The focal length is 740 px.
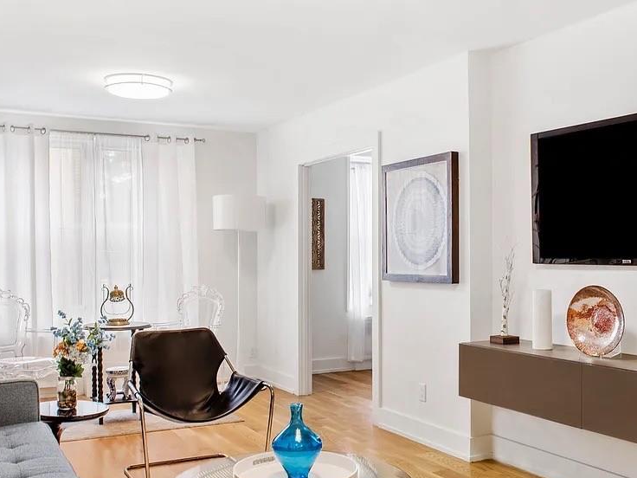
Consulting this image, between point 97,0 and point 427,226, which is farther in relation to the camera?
point 427,226

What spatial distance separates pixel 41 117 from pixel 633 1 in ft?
16.4

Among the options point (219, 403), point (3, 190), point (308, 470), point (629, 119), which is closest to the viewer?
point (308, 470)

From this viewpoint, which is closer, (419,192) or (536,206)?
(536,206)

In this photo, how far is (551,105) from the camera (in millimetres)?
4101

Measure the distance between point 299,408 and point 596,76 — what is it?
239 centimetres

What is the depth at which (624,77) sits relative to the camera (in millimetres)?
3673

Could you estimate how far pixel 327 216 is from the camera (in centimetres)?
789

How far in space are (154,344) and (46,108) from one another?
2827 millimetres

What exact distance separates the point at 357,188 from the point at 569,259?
166 inches

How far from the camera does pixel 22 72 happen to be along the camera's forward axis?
510cm

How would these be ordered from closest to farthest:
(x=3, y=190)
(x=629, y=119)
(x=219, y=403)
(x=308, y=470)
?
(x=308, y=470) → (x=629, y=119) → (x=219, y=403) → (x=3, y=190)

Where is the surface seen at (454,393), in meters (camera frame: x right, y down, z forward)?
(0.85, 0.96, 4.56)

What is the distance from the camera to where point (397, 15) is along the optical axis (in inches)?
151

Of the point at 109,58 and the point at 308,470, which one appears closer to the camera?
the point at 308,470

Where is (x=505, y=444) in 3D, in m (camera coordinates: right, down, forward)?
(1.12, 1.22, 4.35)

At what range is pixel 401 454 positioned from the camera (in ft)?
15.0

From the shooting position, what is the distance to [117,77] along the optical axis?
202 inches

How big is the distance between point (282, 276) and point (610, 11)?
12.9ft

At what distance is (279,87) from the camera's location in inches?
218

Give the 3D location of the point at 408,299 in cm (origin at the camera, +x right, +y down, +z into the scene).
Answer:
(61, 41, 503)

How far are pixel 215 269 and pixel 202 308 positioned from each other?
0.43 meters

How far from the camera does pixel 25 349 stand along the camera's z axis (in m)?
6.49
